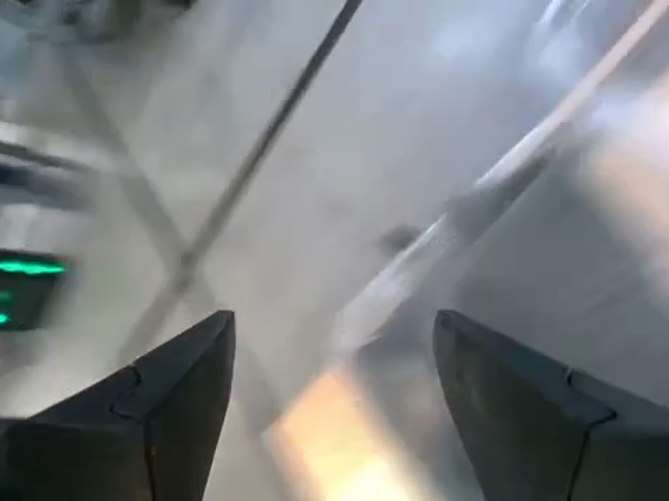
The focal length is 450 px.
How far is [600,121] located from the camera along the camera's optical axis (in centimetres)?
32.7

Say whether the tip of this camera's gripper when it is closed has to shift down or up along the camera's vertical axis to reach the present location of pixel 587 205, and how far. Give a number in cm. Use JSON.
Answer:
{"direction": "up", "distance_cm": 5.1}

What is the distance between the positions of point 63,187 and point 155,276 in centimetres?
135.4

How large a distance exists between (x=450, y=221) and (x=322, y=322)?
3.646 ft

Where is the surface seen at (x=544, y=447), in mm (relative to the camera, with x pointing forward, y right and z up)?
(70, 31, -30)

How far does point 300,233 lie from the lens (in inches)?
62.21

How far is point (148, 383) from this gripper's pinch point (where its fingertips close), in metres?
0.052

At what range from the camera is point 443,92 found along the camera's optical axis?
135.2 cm

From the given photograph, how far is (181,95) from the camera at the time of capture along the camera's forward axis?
2.204 metres

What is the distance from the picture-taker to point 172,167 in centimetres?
213.0

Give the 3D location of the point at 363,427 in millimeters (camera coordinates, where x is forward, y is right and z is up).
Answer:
(397, 24, -156)

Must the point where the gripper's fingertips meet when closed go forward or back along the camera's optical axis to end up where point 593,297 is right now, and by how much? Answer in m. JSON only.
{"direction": "forward", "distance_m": 0.204}

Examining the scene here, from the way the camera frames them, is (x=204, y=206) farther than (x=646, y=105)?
Yes

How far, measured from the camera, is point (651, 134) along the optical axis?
0.309m

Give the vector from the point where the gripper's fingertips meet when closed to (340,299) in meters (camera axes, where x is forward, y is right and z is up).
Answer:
(1.323, 0.016, -0.136)

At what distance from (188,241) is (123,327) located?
61.1 cm

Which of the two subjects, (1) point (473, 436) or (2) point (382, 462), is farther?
(2) point (382, 462)

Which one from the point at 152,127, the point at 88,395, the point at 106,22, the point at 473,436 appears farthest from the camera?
the point at 106,22

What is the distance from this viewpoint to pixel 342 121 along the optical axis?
61.39 inches

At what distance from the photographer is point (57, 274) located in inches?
98.73

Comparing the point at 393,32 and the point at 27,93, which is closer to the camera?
the point at 393,32

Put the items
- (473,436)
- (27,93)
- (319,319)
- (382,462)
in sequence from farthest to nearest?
(27,93)
(319,319)
(382,462)
(473,436)

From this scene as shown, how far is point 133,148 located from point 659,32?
8.200 feet

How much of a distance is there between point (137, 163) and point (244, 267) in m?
1.082

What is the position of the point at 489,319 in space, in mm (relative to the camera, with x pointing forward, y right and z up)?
(351, 117, -52)

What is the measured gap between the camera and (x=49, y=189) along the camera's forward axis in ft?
8.947

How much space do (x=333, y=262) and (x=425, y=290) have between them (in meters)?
1.095
